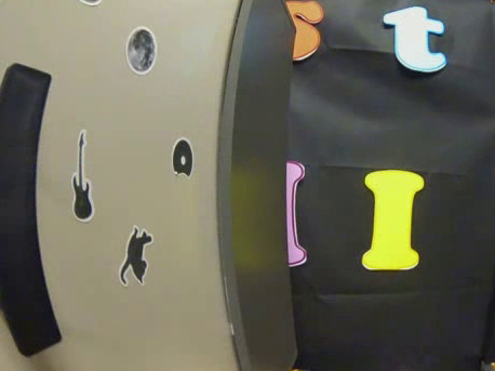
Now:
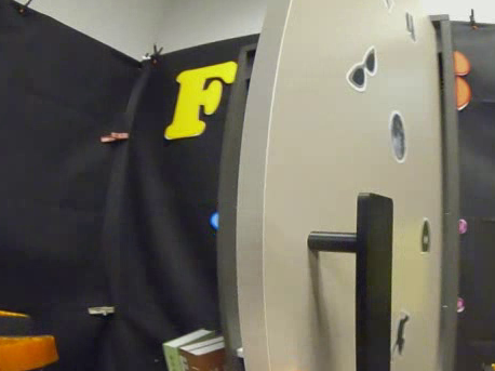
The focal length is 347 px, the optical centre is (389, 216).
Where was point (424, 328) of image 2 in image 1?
[186, 257]
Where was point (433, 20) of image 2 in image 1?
out of view
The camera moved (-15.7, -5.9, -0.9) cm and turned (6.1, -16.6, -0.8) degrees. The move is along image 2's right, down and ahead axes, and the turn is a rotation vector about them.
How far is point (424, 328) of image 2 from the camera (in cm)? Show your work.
Same point in image 1: (186, 257)
Lens distortion: too large to triangulate
Depth ≈ 37.7 cm
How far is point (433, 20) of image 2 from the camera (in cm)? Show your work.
Same point in image 1: out of view, so can't triangulate
Depth ≈ 46.1 cm
